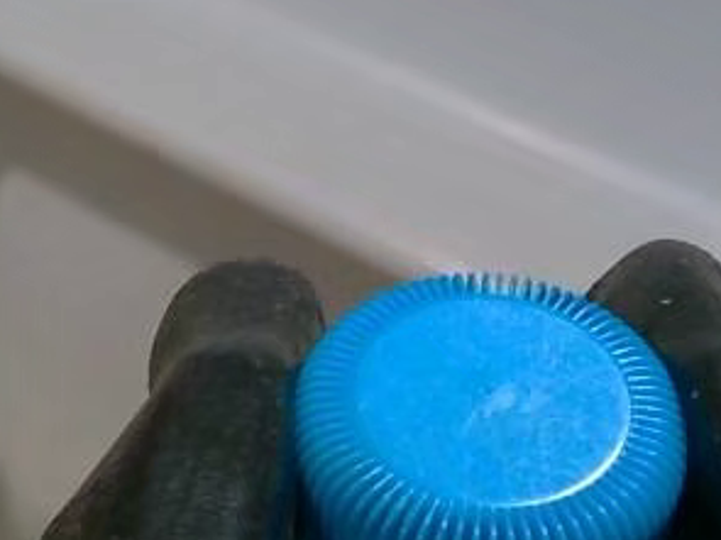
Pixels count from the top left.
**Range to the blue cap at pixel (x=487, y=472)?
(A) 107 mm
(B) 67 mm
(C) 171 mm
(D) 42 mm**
(B)

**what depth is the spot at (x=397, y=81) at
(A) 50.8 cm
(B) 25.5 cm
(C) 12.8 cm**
(B)

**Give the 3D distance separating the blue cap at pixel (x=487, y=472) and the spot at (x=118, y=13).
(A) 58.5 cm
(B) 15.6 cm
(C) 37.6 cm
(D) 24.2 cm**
(D)

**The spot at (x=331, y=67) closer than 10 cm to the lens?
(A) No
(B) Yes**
(A)

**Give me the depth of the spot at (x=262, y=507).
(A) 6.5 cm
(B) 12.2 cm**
(A)

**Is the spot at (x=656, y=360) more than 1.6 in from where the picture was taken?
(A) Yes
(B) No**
(A)

